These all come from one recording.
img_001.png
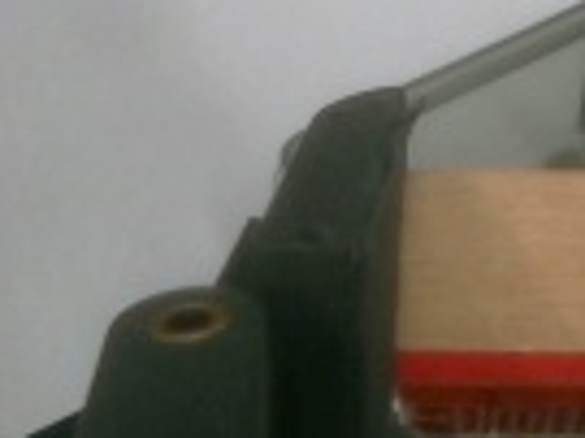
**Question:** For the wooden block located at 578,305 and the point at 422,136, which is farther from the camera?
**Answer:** the point at 422,136

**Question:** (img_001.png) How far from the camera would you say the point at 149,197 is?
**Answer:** 20.8 cm

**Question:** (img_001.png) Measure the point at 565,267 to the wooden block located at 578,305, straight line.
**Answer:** 0.4 cm

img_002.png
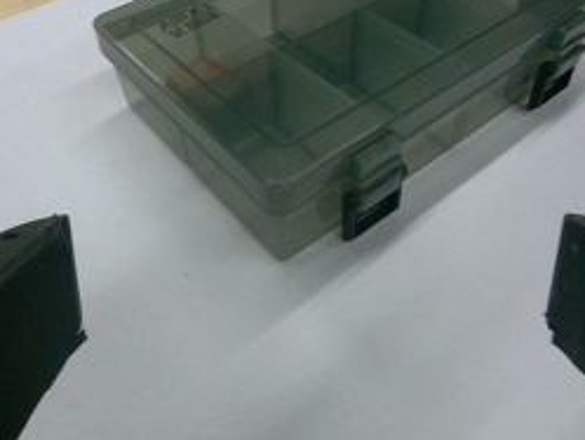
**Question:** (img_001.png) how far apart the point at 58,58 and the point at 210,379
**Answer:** 18.2 cm

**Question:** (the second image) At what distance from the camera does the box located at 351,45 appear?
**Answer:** 23.5 cm

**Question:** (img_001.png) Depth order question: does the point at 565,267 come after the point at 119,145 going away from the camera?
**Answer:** no

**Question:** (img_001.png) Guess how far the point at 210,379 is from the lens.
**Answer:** 6.4 cm

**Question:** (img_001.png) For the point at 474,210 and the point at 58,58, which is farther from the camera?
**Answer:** the point at 58,58

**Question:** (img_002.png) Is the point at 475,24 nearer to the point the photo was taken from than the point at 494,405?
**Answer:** no

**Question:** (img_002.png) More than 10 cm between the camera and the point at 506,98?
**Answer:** yes

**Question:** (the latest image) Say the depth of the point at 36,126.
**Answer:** 24.4 cm

